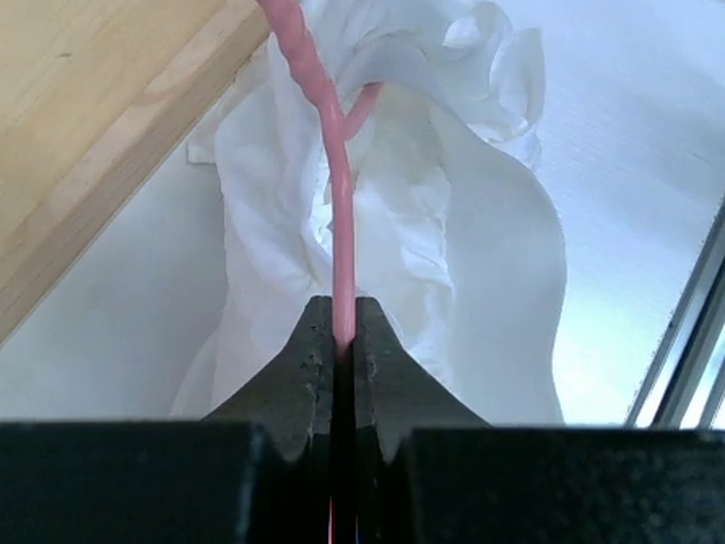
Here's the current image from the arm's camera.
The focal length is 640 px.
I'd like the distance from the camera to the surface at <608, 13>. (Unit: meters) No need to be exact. 0.46 meters
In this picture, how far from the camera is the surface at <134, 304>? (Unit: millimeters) 372 millimeters
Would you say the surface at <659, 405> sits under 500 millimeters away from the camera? Yes
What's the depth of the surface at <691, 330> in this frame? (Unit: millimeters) 423 millimeters
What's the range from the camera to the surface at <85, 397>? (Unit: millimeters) 358 millimeters
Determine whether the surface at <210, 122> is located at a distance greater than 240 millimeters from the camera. Yes
